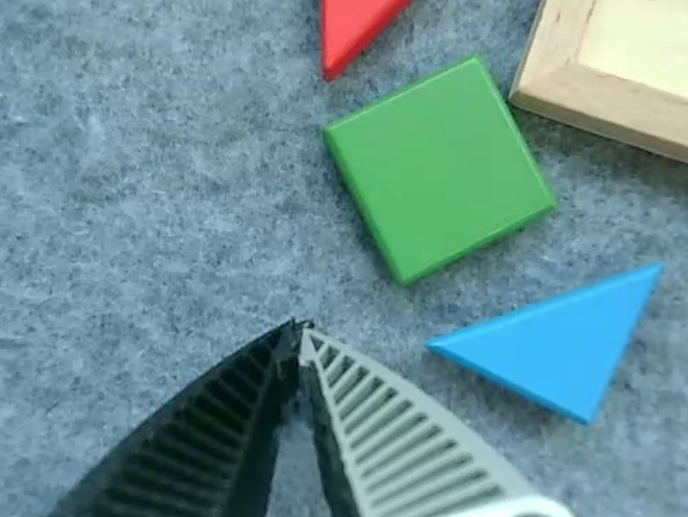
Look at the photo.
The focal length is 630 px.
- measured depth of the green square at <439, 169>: 13 centimeters
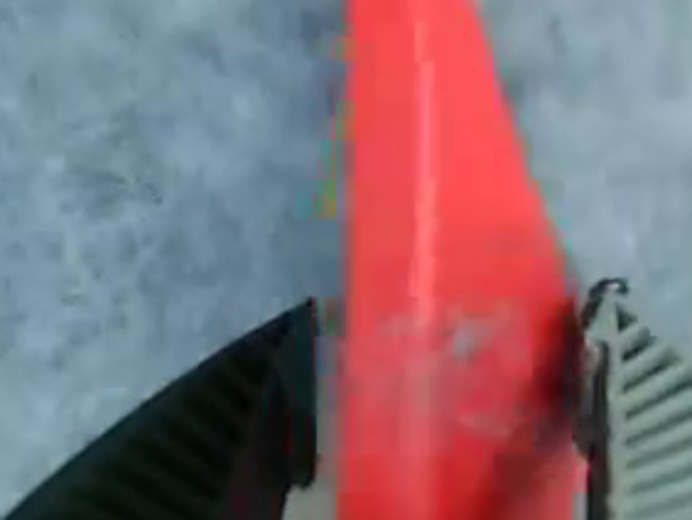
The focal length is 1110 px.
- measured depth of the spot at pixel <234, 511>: 10 centimeters
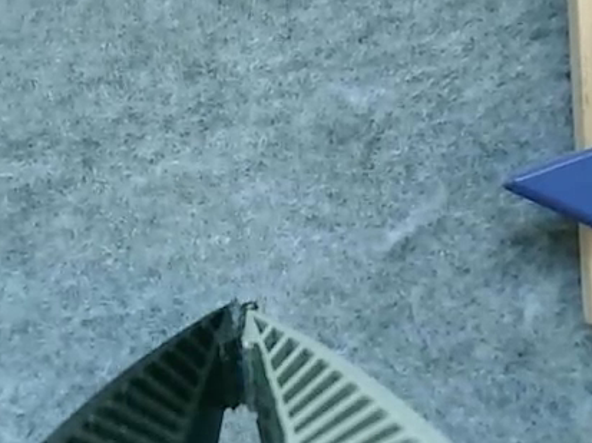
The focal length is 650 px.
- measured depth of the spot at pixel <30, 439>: 17 centimeters
